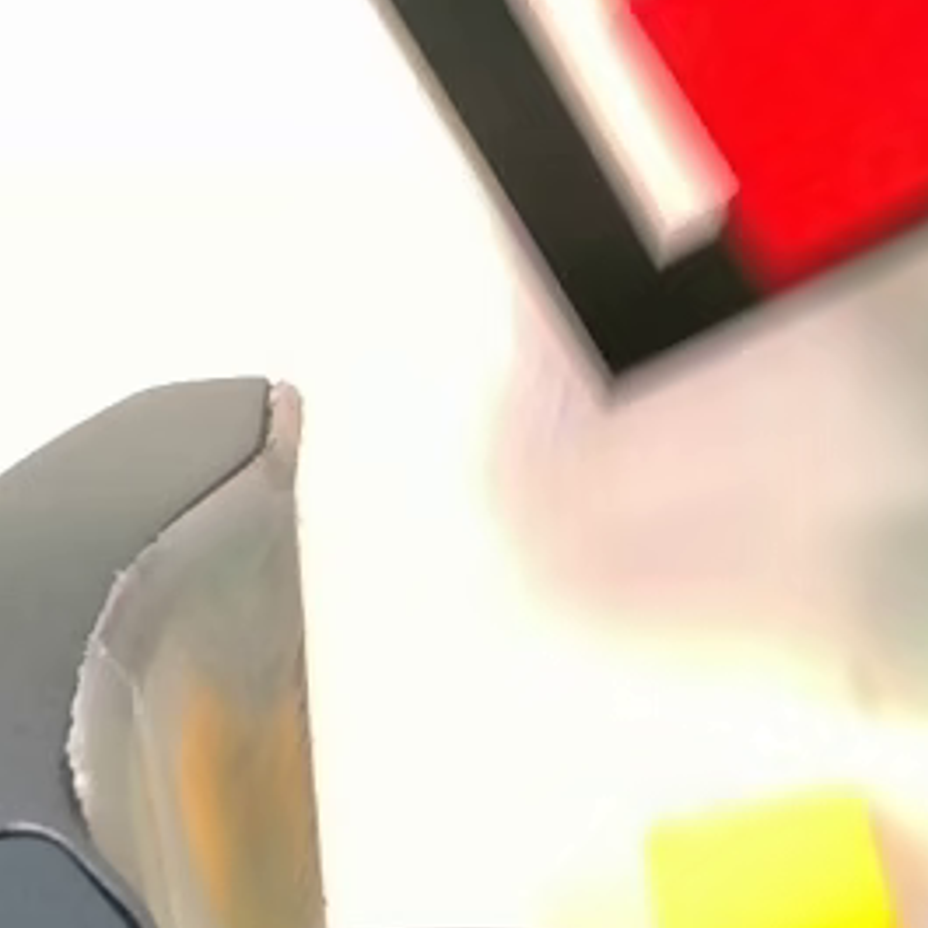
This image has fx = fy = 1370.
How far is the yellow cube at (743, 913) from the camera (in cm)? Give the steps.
Real size: about 4.3 cm
Opposite edges: (651, 927), (897, 892)
Size in pixels = sqrt((897 - 651)^2 + (927 - 892)^2) = 248 px
Depth = focal length * real size / size in pixels = 1370 * 4.3 / 248 = 23.8 cm
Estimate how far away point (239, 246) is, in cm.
21.0
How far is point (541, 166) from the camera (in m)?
0.20
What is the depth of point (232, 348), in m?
0.22
